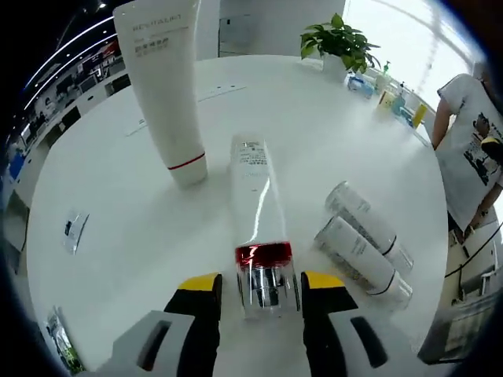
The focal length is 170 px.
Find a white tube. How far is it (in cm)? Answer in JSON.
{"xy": [264, 263], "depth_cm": 10.0}
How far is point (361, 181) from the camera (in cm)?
19.3
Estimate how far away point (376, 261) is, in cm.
10.7
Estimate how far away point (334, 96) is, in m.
0.380
